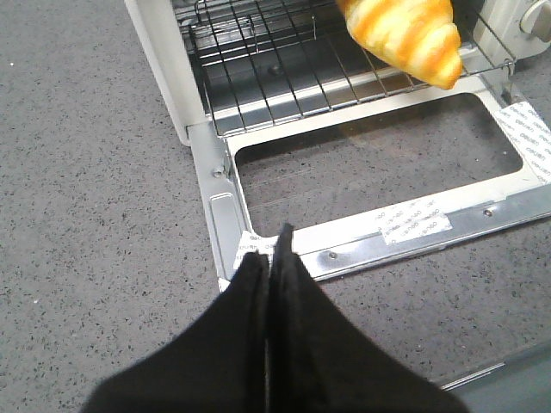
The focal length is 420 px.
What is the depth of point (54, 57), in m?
0.499
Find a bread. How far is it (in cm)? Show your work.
Location: (411, 34)
Edge pixels: (360, 44), (460, 44)
Span in the image = 460 - 360 = 100 px
True span ~ 7.3 cm
Depth = focal length * true span / span in the image = 420 * 7.3 / 100 = 30.7 cm
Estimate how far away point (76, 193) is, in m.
0.388
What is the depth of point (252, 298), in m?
0.092
